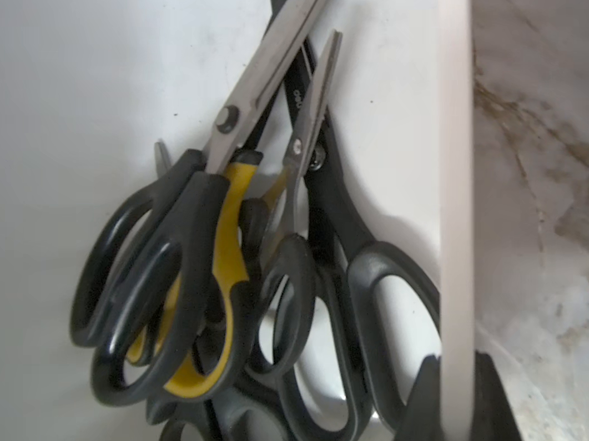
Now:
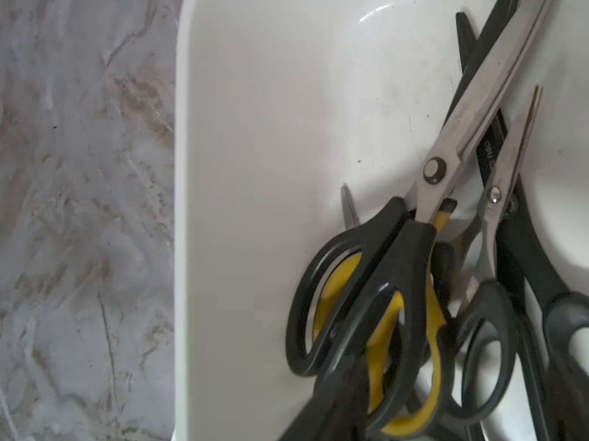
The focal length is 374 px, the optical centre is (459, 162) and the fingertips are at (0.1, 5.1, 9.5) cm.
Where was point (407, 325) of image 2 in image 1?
[189, 283]
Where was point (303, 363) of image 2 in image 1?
[84, 332]
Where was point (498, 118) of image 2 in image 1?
[307, 66]
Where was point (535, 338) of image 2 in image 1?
[343, 289]
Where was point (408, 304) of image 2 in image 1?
[190, 262]
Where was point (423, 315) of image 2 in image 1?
[209, 273]
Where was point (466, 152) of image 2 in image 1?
[262, 100]
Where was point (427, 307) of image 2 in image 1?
[215, 263]
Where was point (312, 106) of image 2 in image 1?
[116, 53]
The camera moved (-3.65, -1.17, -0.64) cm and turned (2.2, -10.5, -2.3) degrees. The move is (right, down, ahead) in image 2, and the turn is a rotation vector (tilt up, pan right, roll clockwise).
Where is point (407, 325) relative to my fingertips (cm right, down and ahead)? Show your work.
Same point in image 1: (189, 283)
Lens distortion: small
Without the rotation = (189, 283) rotated by (-2.2, 10.5, 2.3) degrees = (275, 277)
Parallax in x = 275 - 407 = -132 px
Pixels from centre = 275 - 459 = -184 px
Depth = (focal length * move right - pixels from centre * move ahead) / parallax = (374 * (-3.65) - (-184) * (-0.64)) / (-132) = (-1365.1 - 117.76) / (-132) = -1482.86 / (-132) = 11.2 cm
Right of the camera ≈ -1.6 cm
Down from the camera ≈ 4.6 cm
Offset = (right, down, depth) - fingertips = (-1.6, 4.6, 11.2) - (0.1, 5.1, 9.5) = (-1.7, -0.5, 1.7) cm
Would the fingertips close on that exact spot? no
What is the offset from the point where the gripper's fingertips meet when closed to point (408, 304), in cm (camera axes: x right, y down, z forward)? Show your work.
Same point in image 1: (190, 262)
Lens distortion: small
Without the rotation = (190, 262) rotated by (-2.2, 10.5, 2.3) degrees = (277, 258)
Parallax in x = 277 - 408 = -131 px
Pixels from centre = 277 - 459 = -182 px
Depth = (focal length * move right - pixels from centre * move ahead) / parallax = (374 * (-3.65) - (-182) * (-0.64)) / (-131) = (-1365.1 - 116.48) / (-131) = -1481.58 / (-131) = 11.3 cm
Right of the camera ≈ -1.5 cm
Down from the camera ≈ 4.0 cm
Offset = (right, down, depth) - fingertips = (-1.5, 4.0, 11.3) - (0.1, 5.1, 9.5) = (-1.6, -1.1, 1.8) cm
Would the fingertips close on that exact spot? no
